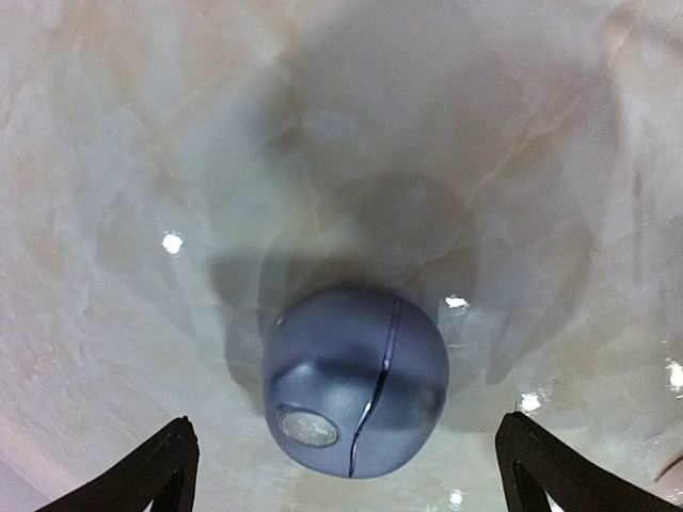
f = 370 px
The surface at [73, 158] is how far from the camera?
about 8.5 centimetres
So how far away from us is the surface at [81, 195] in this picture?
about 9.1 centimetres
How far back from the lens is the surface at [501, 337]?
about 9.4 centimetres
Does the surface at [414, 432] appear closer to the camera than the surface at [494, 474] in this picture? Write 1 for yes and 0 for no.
1
